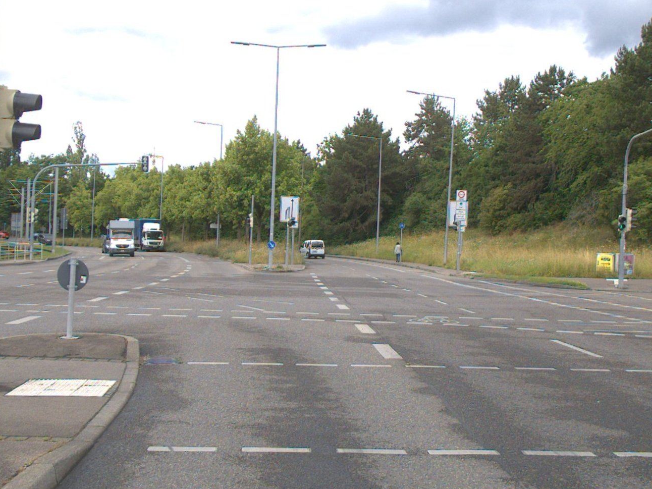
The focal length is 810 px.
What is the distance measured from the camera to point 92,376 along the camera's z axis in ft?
28.5

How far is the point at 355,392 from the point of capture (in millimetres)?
8282

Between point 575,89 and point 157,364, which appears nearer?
point 157,364

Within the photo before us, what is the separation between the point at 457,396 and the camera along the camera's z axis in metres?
8.19

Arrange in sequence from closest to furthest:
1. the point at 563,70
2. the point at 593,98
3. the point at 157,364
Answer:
1. the point at 157,364
2. the point at 593,98
3. the point at 563,70

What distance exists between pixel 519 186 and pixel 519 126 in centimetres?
517

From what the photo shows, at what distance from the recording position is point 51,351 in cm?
1024

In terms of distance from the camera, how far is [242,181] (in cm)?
6163

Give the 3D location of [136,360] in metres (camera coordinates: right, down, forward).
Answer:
(-2.33, 1.35, 9.97)

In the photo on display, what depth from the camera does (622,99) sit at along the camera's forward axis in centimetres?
5742

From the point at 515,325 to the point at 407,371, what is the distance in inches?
257

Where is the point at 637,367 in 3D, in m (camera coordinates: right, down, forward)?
(3.98, 1.49, 10.47)

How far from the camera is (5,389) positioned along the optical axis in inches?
309

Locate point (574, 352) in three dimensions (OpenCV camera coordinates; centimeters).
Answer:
(358, 149, 1185)

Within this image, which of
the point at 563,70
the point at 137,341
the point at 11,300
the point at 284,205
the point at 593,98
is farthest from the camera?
the point at 563,70

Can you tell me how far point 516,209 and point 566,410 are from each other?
219 feet

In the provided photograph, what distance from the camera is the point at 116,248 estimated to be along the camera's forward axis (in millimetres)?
66521

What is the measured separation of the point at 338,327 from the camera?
14698 mm

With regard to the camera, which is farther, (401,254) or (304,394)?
(401,254)

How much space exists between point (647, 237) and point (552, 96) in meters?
23.1

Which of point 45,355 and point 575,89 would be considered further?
point 575,89

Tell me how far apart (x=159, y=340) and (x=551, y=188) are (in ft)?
207

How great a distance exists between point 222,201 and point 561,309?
47.1m
